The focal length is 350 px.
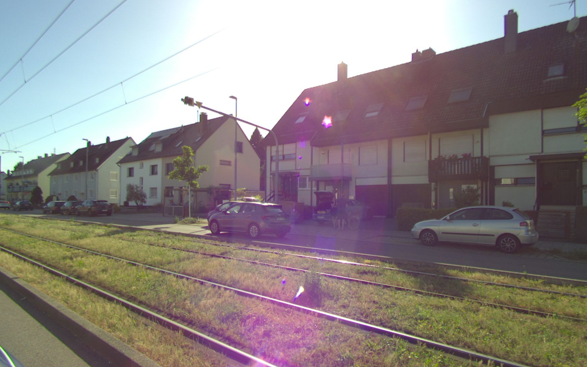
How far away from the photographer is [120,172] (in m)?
58.2

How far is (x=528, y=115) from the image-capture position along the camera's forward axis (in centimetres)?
1883

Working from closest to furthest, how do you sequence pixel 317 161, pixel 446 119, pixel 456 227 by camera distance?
pixel 456 227, pixel 446 119, pixel 317 161

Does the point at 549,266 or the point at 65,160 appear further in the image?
the point at 65,160

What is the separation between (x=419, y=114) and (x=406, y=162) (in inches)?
124

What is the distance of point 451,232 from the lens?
11.9 meters

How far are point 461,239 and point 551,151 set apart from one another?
34.5 feet

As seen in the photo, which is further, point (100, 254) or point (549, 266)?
point (100, 254)

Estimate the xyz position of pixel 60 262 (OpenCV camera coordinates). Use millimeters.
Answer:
(-5520, 1803, 8293)

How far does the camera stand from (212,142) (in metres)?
40.4

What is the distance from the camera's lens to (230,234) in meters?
14.7

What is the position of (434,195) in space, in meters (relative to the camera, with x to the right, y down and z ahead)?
(8.73, 0.71, 21.84)

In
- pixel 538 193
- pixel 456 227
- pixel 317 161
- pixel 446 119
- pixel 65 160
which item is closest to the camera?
pixel 456 227

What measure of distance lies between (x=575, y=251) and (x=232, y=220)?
12.0 meters

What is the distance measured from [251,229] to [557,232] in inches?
535

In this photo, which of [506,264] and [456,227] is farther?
[456,227]

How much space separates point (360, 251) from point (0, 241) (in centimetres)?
1276

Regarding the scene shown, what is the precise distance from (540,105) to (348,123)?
1190 centimetres

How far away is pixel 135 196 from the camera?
128ft

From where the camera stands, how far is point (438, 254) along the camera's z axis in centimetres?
1089

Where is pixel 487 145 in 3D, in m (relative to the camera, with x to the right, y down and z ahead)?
(10.96, -2.06, 20.05)

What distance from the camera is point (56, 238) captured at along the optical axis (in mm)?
13781

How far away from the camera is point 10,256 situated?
372 inches
